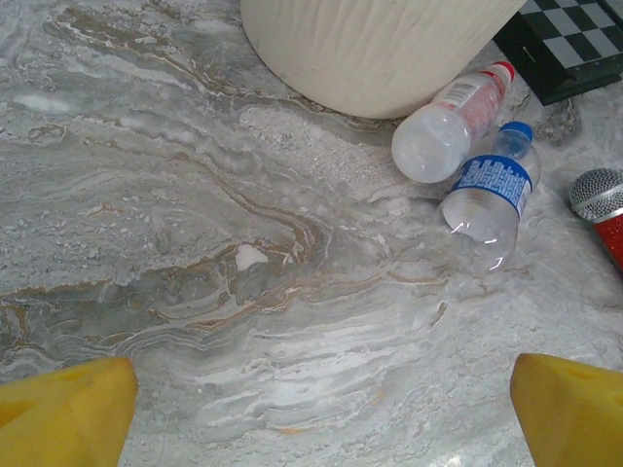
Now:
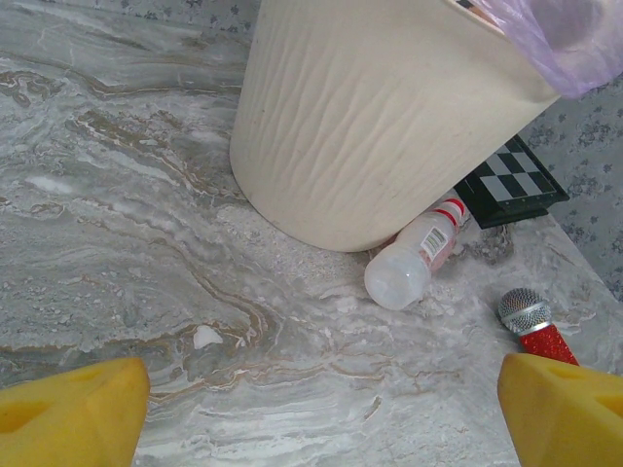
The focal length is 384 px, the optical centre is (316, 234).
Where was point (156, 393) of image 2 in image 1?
[206, 321]
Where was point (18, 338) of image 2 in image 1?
[49, 277]
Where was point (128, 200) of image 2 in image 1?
[135, 113]
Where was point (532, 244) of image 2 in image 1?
[604, 118]
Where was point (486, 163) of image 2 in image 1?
[549, 21]
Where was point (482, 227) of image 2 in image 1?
[544, 103]
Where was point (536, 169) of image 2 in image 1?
[612, 23]
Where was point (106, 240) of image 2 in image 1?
[120, 161]
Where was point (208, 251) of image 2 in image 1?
[236, 162]
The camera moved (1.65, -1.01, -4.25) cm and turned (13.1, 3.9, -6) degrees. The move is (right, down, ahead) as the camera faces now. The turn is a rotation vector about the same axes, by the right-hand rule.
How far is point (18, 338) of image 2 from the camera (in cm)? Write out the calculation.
Same point in image 1: (49, 277)
Lens distortion: small
Corrected for the turn = (49, 277) rotated by (-13.1, -3.9, 6) degrees = (-14, 341)
Disparity in x = -14 - 18 = -32 px
Pixels from centre = -14 - 316 = -330 px
Depth = (focal length · move right - pixels from centre · move ahead) / disparity = (384 · 1.65 - (-330) · (-4.25)) / (-32) = (633.6 - 1402.5) / (-32) = -768.9 / (-32) = 24.0 cm
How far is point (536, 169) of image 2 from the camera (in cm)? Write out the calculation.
Same point in image 1: (612, 23)
Lens distortion: small
Corrected for the turn = (612, 23) rotated by (-13.1, -3.9, 6) degrees = (565, 159)
Disparity in x = 565 - 536 = 29 px
Pixels from centre = 565 - 316 = 249 px
Depth = (focal length · move right - pixels from centre · move ahead) / disparity = (384 · 1.65 - 249 · (-4.25)) / 29 = (633.6 - (-1058.25)) / 29 = 1691.85 / 29 = 58.3 cm
